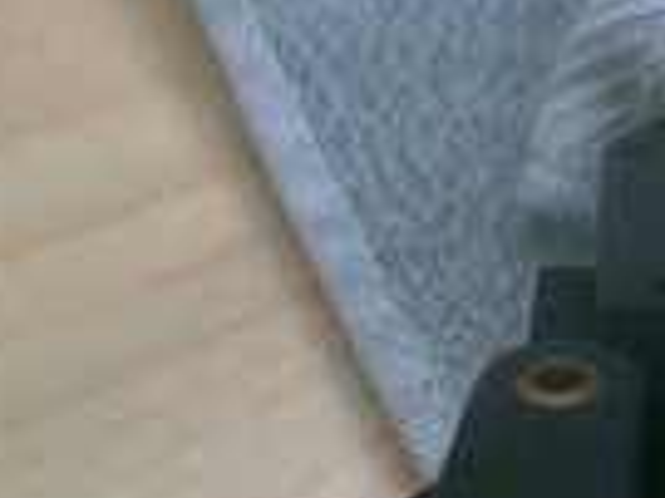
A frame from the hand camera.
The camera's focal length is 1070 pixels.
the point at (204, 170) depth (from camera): 13.2 centimetres
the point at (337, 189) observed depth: 10.9 centimetres
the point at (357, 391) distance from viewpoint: 10.8 centimetres
